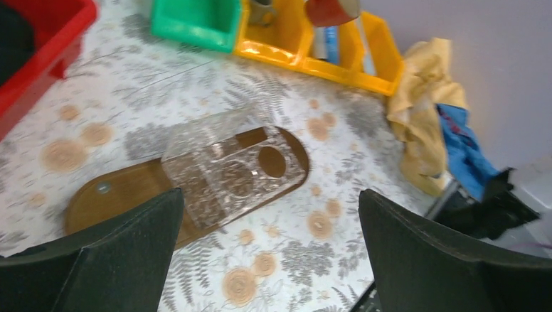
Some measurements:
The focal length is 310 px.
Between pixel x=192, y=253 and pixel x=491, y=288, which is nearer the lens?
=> Going with pixel x=491, y=288.
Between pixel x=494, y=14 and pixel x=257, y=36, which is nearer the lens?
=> Going with pixel x=257, y=36.
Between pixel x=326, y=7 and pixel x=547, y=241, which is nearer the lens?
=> Going with pixel x=326, y=7.
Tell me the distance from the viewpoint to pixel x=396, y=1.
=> 771mm.
